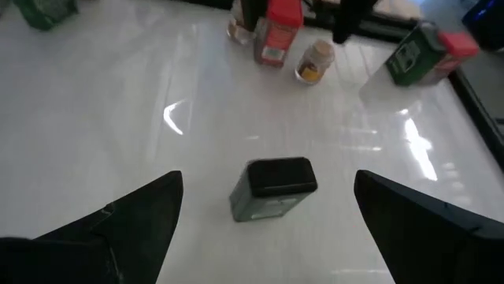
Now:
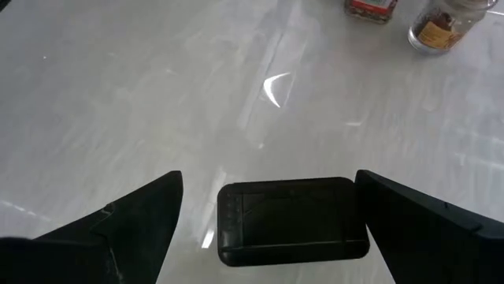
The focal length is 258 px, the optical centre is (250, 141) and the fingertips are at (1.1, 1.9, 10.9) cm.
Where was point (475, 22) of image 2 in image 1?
[326, 68]
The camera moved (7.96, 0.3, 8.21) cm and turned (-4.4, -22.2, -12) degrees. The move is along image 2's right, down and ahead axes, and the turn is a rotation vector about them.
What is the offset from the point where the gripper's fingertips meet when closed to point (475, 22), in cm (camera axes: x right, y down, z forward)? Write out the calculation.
Match in image 1: (326, 68)
Lens distortion: small
Without the rotation = (326, 68) rotated by (4.4, 22.2, 12) degrees = (481, 60)
Parallax in y = 60 - 22 = 38 px
Pixels from centre = 60 - 141 = -81 px
Depth = (focal length × move down - pixels from centre × move ahead) / parallax = (258 × 0.3 - (-81) × 8.21) / 38 = (77.4 - (-665.01)) / 38 = 742.41 / 38 = 19.5 cm
Right of the camera ≈ 17.3 cm
Down from the camera ≈ -9.1 cm
Offset = (right, down, depth) - fingertips = (17.3, -9.1, 19.5) - (1.1, 1.9, 10.9) = (16.2, -11.0, 8.6) cm
If I closed now, would that point be between the fingertips? no
